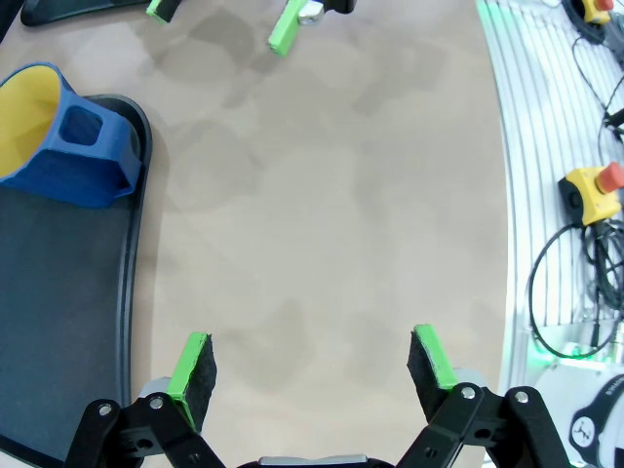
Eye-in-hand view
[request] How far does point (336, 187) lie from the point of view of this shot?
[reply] Close to 27.4 centimeters.
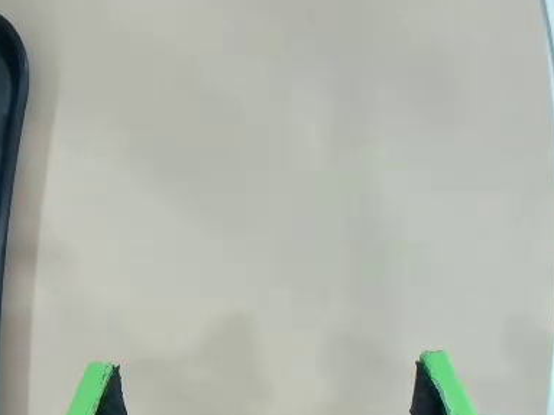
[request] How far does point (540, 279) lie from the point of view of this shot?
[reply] Close to 27.5 centimeters.
